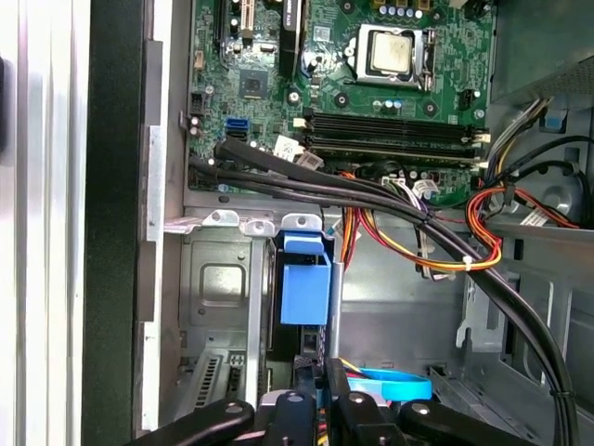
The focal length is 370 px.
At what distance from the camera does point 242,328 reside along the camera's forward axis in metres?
0.314

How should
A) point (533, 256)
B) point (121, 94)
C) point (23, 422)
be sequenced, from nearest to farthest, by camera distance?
1. point (121, 94)
2. point (533, 256)
3. point (23, 422)

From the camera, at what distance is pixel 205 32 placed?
0.929 ft

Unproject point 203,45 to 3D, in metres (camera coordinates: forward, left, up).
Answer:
(0.284, 0.073, 0.142)

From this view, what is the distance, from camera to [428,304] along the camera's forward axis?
1.094ft

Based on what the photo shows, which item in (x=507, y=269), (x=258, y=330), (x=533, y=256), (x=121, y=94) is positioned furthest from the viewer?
(x=507, y=269)

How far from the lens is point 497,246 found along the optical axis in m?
0.242

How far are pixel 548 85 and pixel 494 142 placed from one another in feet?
0.198

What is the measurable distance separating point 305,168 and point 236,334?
164mm

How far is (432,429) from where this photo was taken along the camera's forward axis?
97 mm

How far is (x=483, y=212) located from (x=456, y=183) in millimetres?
33

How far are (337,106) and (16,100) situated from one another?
0.255 metres

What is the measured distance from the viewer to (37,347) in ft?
0.992

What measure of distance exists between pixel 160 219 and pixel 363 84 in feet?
0.723

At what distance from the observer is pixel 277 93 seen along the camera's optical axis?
292mm

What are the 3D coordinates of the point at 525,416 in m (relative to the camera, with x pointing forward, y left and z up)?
(0.251, -0.158, -0.131)

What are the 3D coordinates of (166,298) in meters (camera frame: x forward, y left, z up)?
(0.259, 0.093, -0.050)

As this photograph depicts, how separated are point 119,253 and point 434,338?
293 millimetres

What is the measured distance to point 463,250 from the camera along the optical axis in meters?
0.236

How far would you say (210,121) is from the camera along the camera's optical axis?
287 millimetres

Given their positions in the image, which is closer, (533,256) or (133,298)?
(133,298)

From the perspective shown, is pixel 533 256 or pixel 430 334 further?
pixel 430 334

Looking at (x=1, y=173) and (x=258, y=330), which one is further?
(x=1, y=173)
